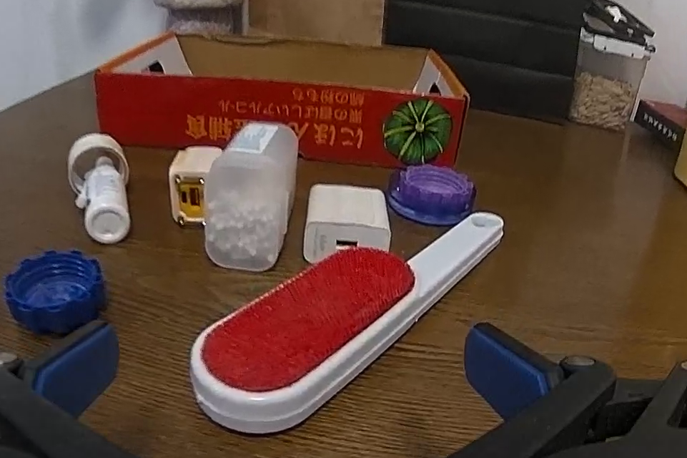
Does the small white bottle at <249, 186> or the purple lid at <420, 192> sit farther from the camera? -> the purple lid
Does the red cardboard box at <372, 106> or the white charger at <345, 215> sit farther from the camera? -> the red cardboard box
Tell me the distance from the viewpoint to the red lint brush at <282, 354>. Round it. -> 21 centimetres
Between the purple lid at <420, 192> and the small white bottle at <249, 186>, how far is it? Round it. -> 14 centimetres
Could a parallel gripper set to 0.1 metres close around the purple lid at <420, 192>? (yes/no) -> yes
